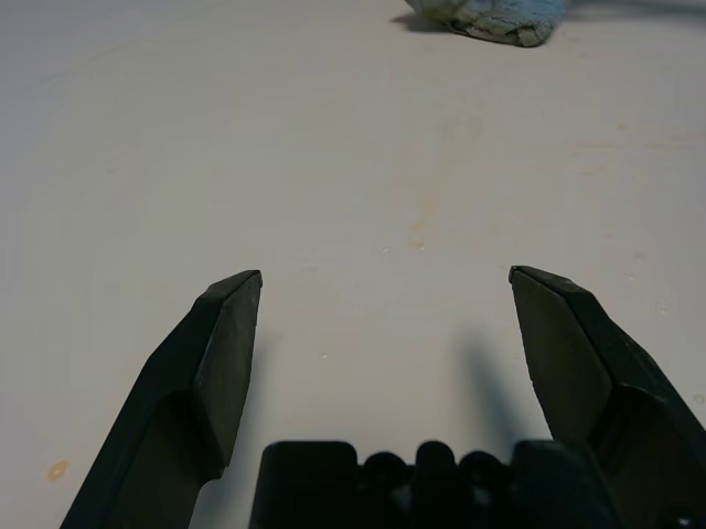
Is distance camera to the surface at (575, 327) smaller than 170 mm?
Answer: Yes
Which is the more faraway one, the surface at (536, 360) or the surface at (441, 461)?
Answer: surface at (536, 360)
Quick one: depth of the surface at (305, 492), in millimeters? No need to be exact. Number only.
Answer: 60
